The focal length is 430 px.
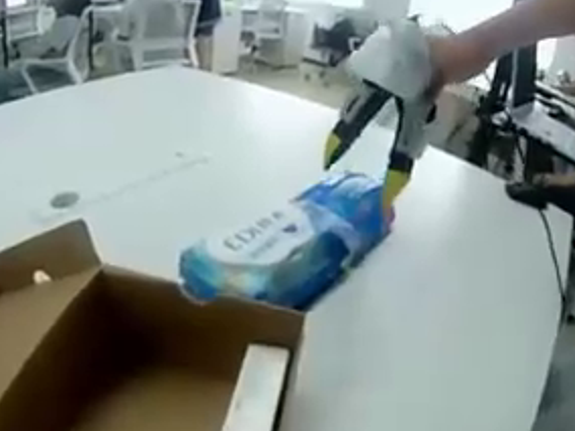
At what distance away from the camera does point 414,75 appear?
1.301ft

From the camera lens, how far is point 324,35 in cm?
466.0

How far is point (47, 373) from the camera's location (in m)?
0.23

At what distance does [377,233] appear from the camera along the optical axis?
523mm

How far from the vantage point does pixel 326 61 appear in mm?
4748

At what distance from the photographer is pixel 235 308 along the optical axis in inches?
11.20

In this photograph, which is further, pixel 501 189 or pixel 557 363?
pixel 501 189

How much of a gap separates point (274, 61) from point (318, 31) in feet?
2.12

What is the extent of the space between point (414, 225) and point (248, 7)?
4.76 m

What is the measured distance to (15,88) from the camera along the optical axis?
250.4 cm

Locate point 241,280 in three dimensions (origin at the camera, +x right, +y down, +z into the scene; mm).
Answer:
(-38, 54, 355)

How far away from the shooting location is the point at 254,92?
1.08 meters

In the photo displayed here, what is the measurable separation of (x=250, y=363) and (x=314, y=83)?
4.51m

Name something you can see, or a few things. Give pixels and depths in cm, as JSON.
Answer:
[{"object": "open shoe box", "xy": [71, 415], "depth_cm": 25.6}]

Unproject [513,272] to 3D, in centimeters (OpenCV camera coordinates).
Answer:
(31.4, 6.8, 53.3)

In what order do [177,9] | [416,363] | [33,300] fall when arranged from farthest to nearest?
[177,9], [416,363], [33,300]

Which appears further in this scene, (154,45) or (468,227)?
(154,45)

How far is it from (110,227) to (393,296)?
0.34 metres
